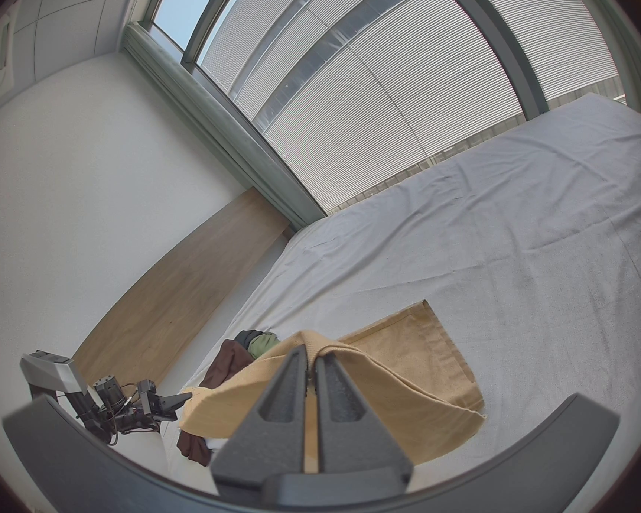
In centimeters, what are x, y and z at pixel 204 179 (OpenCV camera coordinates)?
(-78.1, -51.4, 110.7)

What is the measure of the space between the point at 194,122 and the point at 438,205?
155.6cm

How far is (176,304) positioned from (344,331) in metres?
0.832

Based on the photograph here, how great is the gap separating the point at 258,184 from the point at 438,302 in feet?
4.082

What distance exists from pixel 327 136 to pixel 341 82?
12.14 inches

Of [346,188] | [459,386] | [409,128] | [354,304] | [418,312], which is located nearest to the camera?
[459,386]

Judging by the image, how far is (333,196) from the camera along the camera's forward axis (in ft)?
4.005

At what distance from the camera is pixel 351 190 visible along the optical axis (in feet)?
3.749

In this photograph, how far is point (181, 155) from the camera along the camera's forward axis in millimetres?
1013

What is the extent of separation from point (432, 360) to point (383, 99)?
1.048m

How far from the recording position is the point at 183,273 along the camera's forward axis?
0.845m

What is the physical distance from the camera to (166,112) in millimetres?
950

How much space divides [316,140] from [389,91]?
1.600 feet

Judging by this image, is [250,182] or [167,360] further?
[250,182]

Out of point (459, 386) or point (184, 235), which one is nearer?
point (459, 386)

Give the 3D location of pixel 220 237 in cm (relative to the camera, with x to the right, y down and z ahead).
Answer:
(-58.4, -10.5, 103.6)

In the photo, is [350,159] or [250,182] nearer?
[350,159]

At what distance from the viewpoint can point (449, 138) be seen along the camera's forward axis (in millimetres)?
736

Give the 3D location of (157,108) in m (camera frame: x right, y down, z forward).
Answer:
(-1.207, -1.097, 0.895)

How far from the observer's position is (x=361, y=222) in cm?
82.0

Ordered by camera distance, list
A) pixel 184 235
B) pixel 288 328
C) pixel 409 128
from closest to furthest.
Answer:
pixel 288 328, pixel 409 128, pixel 184 235

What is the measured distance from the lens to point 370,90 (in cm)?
73.6

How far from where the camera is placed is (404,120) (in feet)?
2.547
